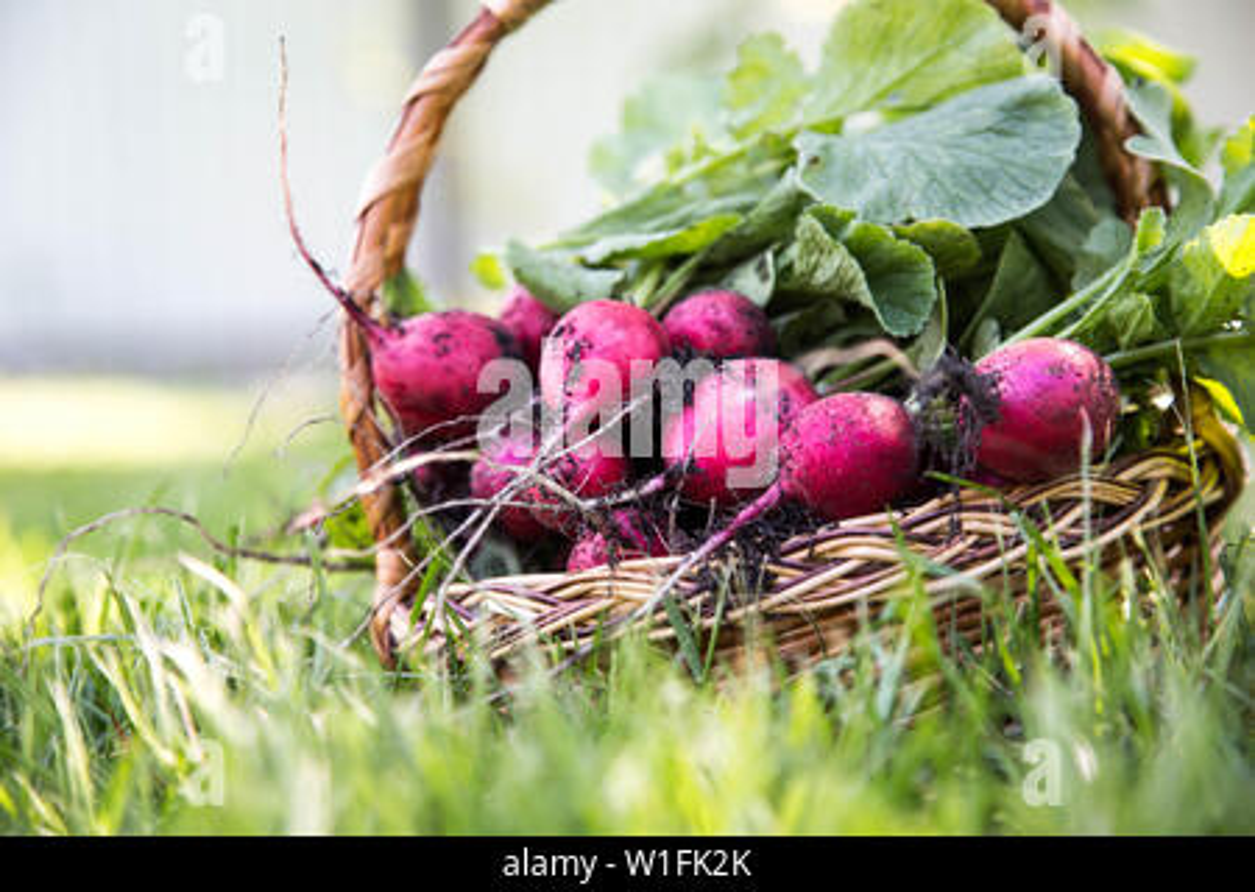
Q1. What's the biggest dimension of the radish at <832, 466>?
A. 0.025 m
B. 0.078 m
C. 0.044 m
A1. B

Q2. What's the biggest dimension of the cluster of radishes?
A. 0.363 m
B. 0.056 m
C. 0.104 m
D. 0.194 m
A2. D

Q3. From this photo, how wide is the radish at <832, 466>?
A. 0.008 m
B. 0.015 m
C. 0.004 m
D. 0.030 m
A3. D

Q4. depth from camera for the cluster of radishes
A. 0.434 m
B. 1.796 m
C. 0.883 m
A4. A

